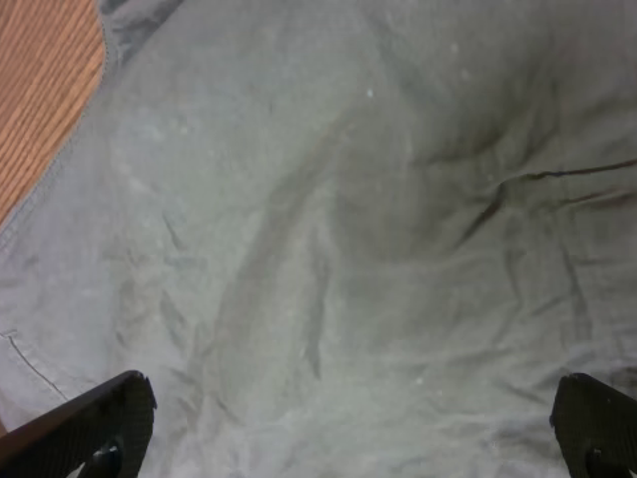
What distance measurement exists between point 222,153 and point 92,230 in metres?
0.11

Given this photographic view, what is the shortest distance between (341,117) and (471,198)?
0.223 feet

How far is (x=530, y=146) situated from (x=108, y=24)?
0.681 ft

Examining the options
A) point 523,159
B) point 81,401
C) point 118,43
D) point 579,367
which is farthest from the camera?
point 118,43

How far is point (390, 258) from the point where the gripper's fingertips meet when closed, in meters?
0.12

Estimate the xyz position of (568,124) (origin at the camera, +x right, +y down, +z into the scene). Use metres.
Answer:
(0.097, -0.045, 0.159)

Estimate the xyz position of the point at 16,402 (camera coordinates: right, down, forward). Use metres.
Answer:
(-0.257, 0.140, 0.388)

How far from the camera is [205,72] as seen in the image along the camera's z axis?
20.9cm

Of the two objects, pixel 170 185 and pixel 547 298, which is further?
pixel 170 185

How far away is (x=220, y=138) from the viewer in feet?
0.72

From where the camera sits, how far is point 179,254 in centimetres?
25.7

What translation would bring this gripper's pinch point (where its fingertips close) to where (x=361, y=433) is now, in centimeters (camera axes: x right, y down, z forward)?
(1.9, 8.2, 16.2)

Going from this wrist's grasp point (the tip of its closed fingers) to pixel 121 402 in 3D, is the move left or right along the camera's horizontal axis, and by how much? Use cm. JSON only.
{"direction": "left", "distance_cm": 4.6}

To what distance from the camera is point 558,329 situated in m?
0.19

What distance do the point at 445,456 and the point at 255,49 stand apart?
0.775ft

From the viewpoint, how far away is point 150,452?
0.34m

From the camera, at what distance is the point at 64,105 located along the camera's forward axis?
24.9 centimetres

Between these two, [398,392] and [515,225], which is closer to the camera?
[515,225]

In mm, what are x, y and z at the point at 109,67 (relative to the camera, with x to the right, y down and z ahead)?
(-106, -88, 228)

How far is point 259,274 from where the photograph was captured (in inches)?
9.49

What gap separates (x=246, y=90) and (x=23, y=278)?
9.02 inches

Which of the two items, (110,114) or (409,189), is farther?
(110,114)

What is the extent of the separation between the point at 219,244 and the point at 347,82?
0.372ft

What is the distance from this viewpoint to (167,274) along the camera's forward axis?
0.876 ft

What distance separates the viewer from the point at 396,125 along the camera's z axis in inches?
7.26

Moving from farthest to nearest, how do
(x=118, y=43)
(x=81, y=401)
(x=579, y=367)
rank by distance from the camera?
(x=118, y=43)
(x=579, y=367)
(x=81, y=401)

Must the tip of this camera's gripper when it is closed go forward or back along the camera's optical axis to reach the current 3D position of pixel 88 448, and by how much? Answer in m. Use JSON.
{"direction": "back", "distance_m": 0.018}
